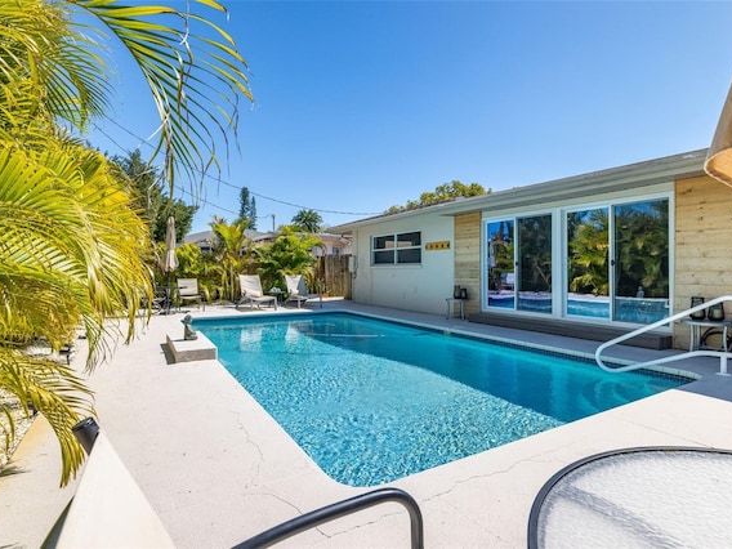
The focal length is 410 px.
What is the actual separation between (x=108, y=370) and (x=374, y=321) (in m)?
7.22

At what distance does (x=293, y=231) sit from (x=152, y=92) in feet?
47.7

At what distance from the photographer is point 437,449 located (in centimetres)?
389

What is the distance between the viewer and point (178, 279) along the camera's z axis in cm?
1394

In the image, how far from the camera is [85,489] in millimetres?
976

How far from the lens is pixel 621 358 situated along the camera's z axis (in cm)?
627

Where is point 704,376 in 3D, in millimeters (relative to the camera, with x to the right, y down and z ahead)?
(4419, 1338, 5186)

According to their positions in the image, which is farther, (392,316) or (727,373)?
(392,316)

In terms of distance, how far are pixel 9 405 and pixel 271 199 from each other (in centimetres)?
2837

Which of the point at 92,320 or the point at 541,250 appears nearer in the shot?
the point at 92,320

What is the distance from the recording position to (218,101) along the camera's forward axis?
198 centimetres

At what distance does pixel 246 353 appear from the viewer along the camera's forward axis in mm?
8174

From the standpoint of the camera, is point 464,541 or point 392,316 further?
point 392,316

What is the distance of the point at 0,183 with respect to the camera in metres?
1.47

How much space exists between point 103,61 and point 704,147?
793cm

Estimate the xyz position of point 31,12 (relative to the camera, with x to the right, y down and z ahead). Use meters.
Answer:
(-1.32, -1.03, 1.64)

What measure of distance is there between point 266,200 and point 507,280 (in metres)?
25.4

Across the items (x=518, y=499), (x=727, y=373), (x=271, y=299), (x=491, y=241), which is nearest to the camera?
(x=518, y=499)

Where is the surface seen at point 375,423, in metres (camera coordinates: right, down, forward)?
(0.11, 1.69, 4.60)

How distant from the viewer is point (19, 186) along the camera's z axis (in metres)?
1.48

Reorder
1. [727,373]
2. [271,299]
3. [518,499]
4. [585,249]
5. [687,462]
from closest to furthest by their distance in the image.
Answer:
[687,462], [518,499], [727,373], [585,249], [271,299]

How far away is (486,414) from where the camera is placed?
476 cm

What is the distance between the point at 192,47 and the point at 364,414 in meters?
4.16
